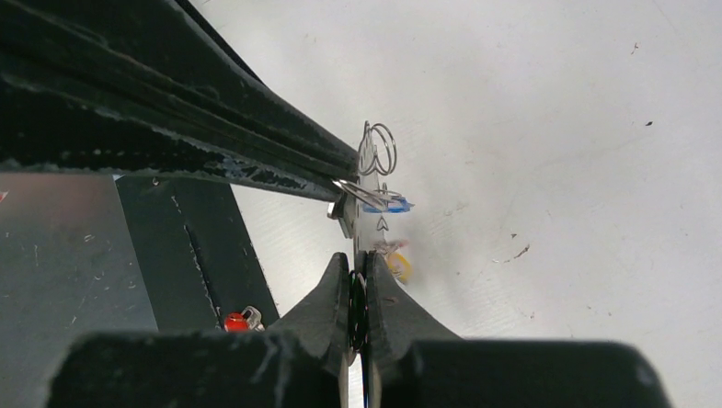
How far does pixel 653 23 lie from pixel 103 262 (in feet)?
1.959

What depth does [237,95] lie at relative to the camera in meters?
0.068

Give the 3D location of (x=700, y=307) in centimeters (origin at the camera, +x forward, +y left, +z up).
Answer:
(31.5, -27.5, -8.4)

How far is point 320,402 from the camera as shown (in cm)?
5.2

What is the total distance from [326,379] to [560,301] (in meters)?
0.346

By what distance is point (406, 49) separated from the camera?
1.328 ft

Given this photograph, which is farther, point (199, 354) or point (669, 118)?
point (669, 118)

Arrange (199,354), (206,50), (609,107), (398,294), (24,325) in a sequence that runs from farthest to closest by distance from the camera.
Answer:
(24,325) → (609,107) → (398,294) → (206,50) → (199,354)

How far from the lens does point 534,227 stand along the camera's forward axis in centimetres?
35.2

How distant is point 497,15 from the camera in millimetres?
392

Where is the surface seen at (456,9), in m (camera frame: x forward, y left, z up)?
(0.401, -0.096, 0.195)

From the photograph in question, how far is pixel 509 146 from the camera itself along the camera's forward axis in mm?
368

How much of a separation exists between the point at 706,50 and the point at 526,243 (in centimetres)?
23.0

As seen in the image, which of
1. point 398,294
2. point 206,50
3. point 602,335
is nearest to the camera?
point 206,50

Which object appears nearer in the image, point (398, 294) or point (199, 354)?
point (199, 354)

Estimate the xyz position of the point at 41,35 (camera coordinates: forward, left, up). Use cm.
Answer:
(4.8, 3.8, 2.0)

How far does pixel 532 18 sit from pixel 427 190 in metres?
0.196

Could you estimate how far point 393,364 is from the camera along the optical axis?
41mm

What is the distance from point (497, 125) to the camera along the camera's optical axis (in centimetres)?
37.3

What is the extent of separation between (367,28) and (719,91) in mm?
323

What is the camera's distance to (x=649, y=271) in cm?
32.7

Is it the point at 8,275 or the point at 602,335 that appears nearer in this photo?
the point at 602,335

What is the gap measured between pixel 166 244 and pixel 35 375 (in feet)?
0.668
